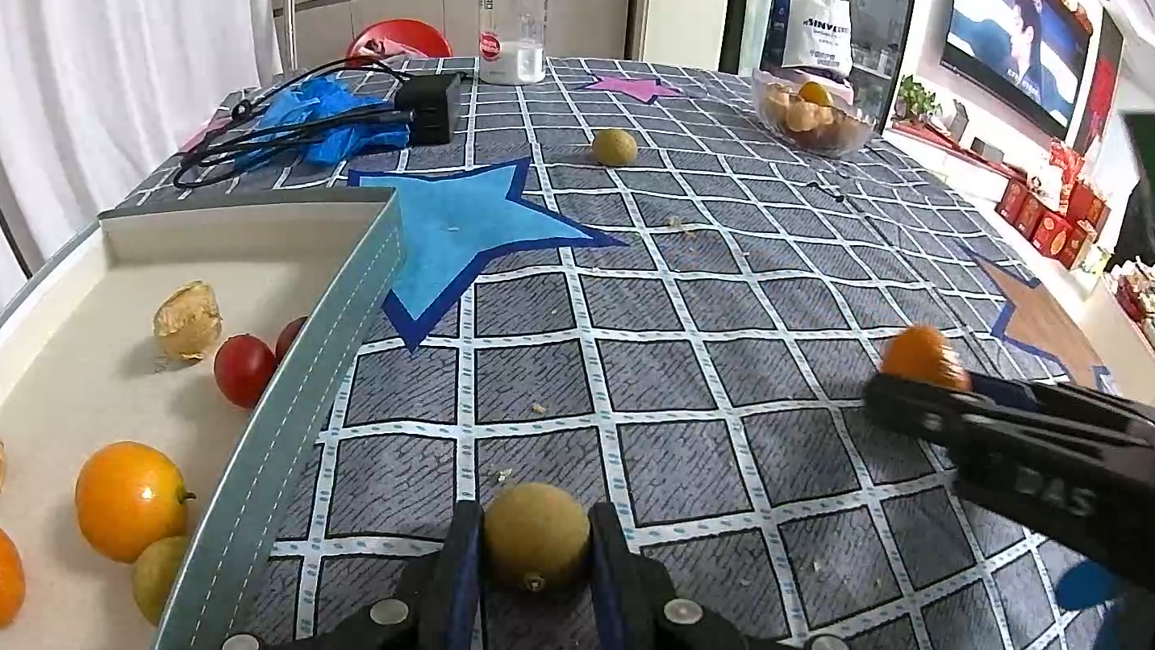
How far away from the viewer does the red tomato at (242, 363) sit? (in millimeters) A rough figure will do.
137
How wide should I open the fingers to get around the small yellow-green fruit at (537, 530)? (in millimeters) A rough figure will do.
23
Distance, the red tomato at (242, 363) to the tray at (273, 268)? (in millimeters) A rough figure will do.
86
